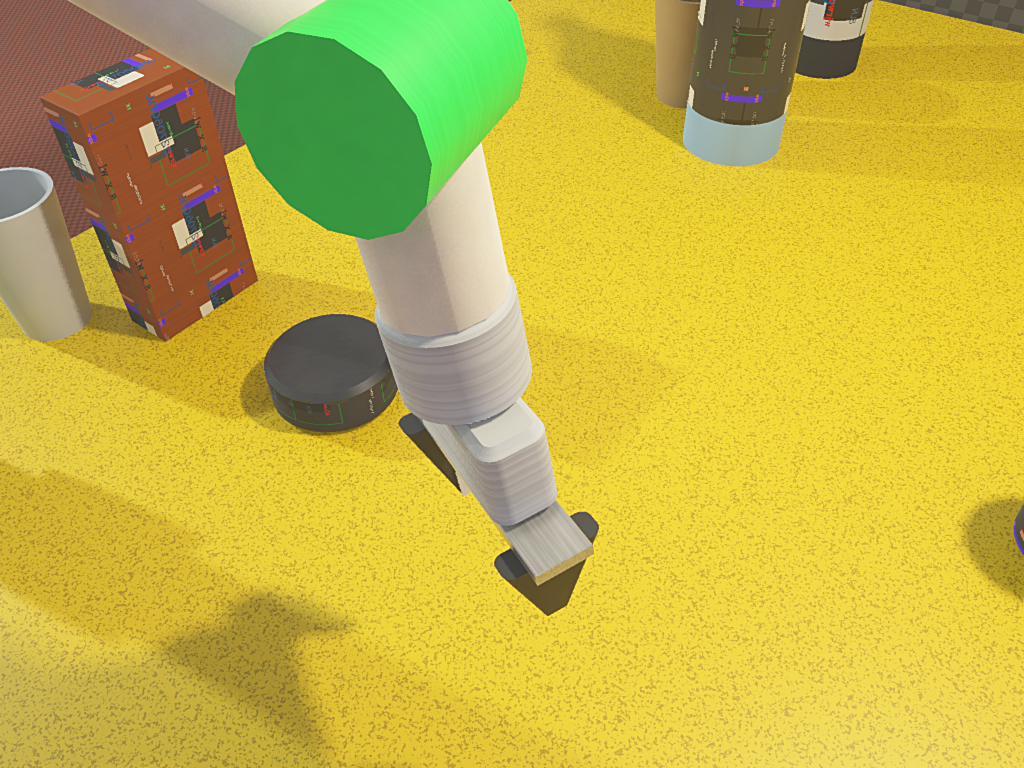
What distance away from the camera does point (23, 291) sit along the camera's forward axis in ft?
2.02

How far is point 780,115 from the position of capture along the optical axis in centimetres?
78.4

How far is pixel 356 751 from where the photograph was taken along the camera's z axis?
0.43 metres

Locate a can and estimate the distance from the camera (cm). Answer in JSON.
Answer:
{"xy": [330, 373], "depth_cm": 57.3}

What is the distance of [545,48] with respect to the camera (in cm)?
98.4

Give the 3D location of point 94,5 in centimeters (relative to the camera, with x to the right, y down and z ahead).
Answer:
(-11.3, -10.2, 24.4)

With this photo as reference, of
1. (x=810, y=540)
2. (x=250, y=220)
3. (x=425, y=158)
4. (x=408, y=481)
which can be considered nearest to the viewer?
(x=425, y=158)

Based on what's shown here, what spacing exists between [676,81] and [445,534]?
1.779ft

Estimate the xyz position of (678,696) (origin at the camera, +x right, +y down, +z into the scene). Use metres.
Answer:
(0.083, 0.156, 0.452)

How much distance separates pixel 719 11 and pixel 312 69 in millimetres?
595

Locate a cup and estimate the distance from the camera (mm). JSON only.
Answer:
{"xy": [38, 258], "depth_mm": 604}

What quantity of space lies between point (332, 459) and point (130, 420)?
0.14m

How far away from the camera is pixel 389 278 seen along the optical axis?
26.8 centimetres

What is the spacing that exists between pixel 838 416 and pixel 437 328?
1.278 feet

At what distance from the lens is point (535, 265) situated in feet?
2.32

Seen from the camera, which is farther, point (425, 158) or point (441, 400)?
point (441, 400)

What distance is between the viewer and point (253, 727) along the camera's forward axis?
44.4 cm

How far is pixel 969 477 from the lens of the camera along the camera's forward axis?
0.55 m

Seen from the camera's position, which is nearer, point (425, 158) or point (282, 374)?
point (425, 158)
